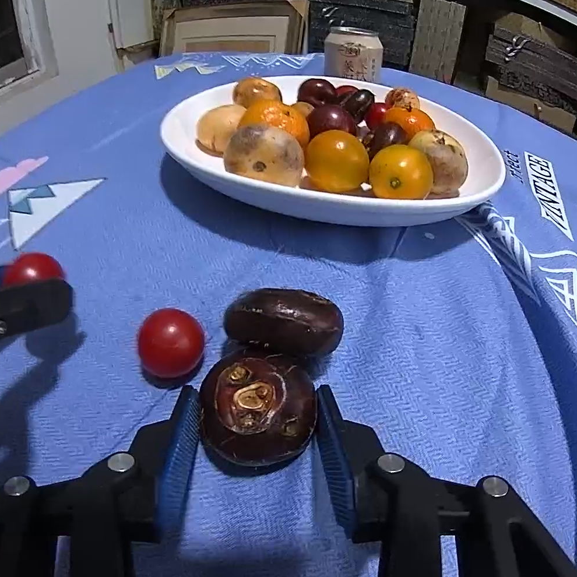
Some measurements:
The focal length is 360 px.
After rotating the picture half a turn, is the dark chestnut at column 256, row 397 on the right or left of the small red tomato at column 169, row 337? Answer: left
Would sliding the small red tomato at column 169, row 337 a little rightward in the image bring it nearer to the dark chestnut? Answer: yes
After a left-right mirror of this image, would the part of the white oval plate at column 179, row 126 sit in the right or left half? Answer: right
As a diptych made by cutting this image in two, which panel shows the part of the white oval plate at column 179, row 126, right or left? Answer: left
